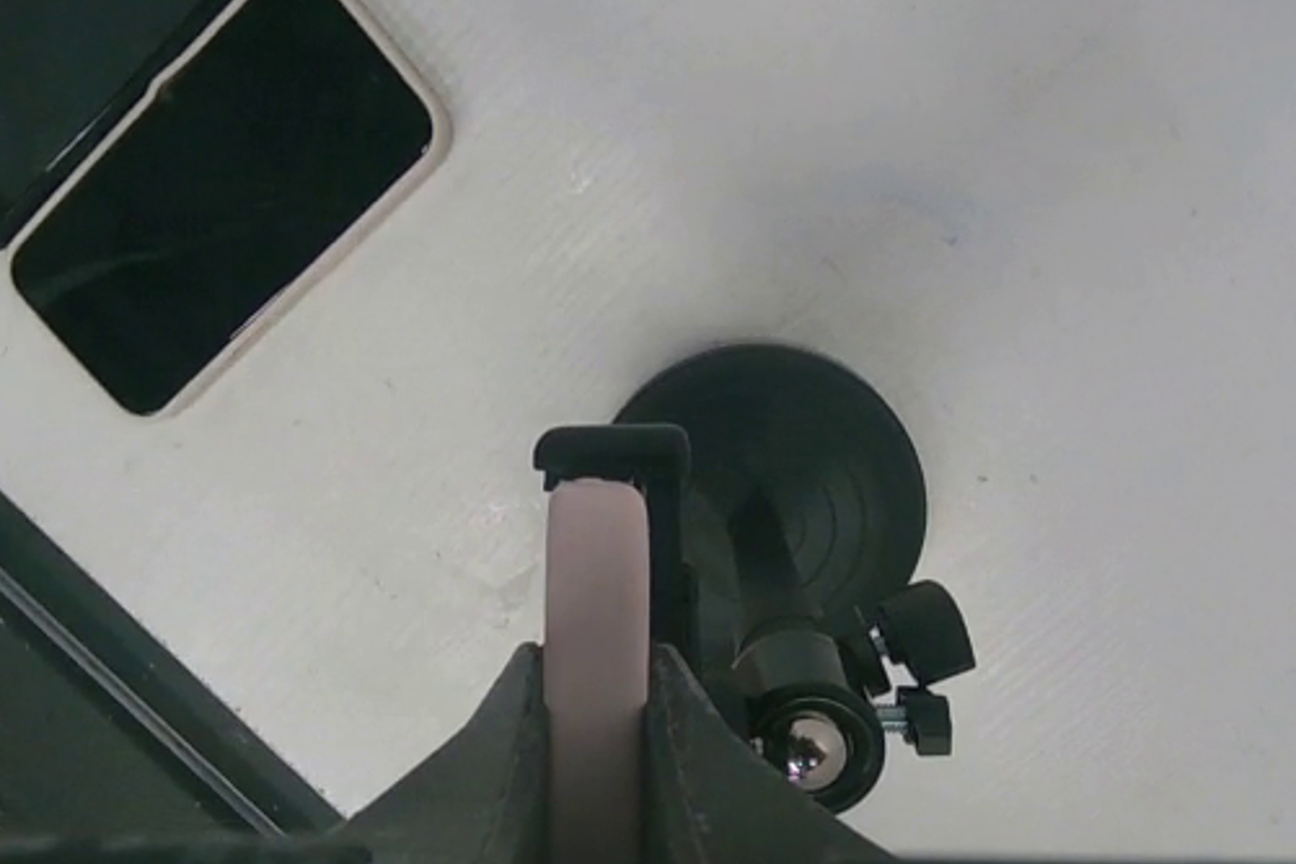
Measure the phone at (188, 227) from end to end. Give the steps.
Real size: about 14.7 cm
Edge pixels: (69, 347), (381, 34)
Apparent size = sqrt((381 - 69)^2 + (347 - 34)^2) = 442 px
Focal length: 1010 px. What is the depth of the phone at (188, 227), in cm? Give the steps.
Depth = focal length * real size / apparent size = 1010 * 14.7 / 442 = 33.6 cm
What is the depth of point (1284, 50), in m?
0.294
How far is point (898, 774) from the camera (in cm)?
36.4
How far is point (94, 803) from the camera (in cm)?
39.6
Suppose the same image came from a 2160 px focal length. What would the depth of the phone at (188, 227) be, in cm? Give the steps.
Depth = focal length * real size / apparent size = 2160 * 14.7 / 442 = 71.8 cm
